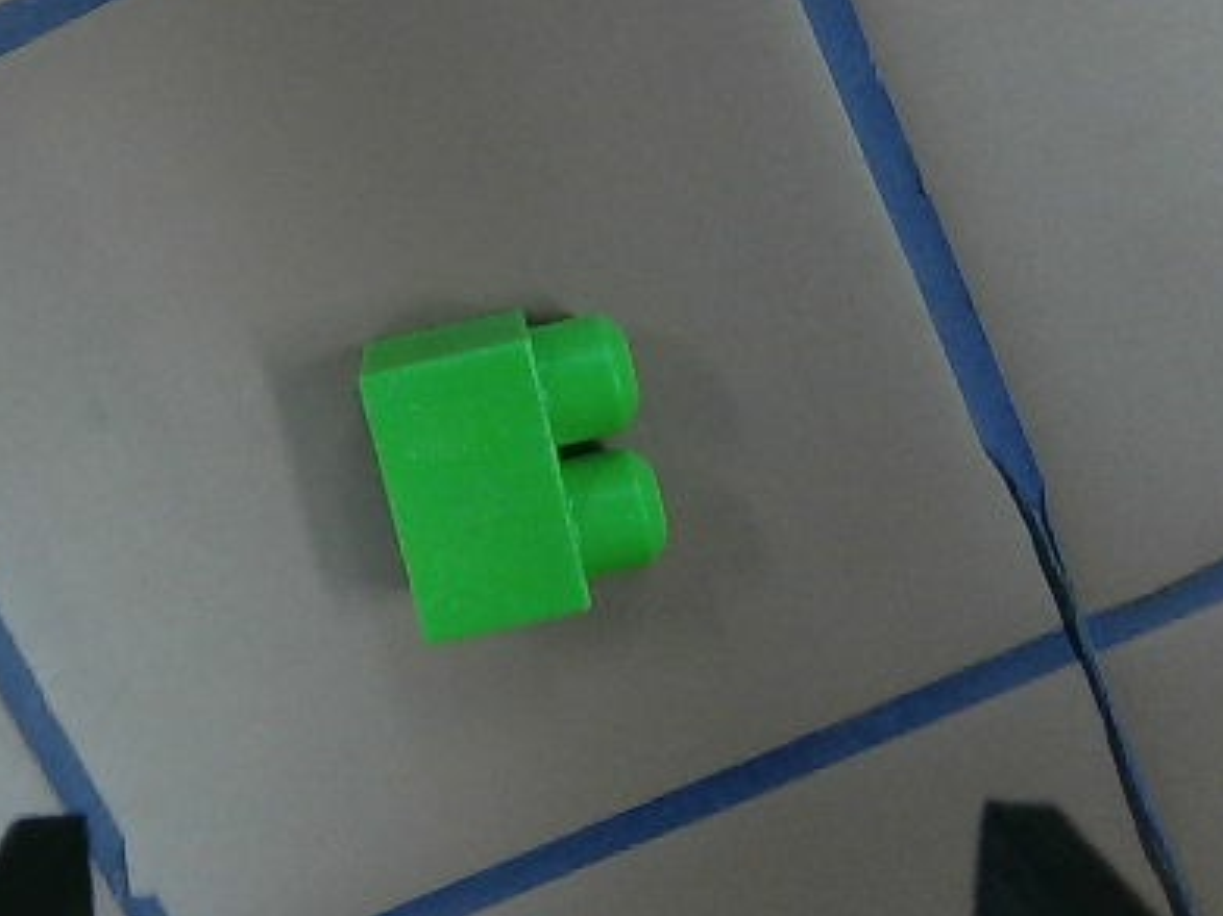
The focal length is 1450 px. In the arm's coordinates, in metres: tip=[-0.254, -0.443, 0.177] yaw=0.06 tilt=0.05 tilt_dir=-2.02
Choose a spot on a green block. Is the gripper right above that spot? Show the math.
Green block: pixel (492, 476)
Where the gripper would land: (493, 480)
Offset right in the picture ~ 0.000 m
Offset up in the picture ~ 0.001 m
Picture right, in the arm's axes = (cos(yaw), sin(yaw)) = (cos(0.06), sin(0.06)) = (0.998, 0.060)
Picture up, in the arm's axes = (-sin(yaw), cos(yaw)) = (-0.060, 0.998)
Move = offset right * picture right + offset up * picture up = 0.000 * (0.998, 0.060) + 0.001 * (-0.060, 0.998) = (0.000, 0.001) m
Goal = tip + move = (-0.254, -0.443) + (0.000, 0.001) = (-0.254, -0.442) m
Distance to move = sqrt(0.000**2 + 0.001**2) = 0.001 m
Lined up (within 0.02 m)? 0.001 < 0.02, so yes
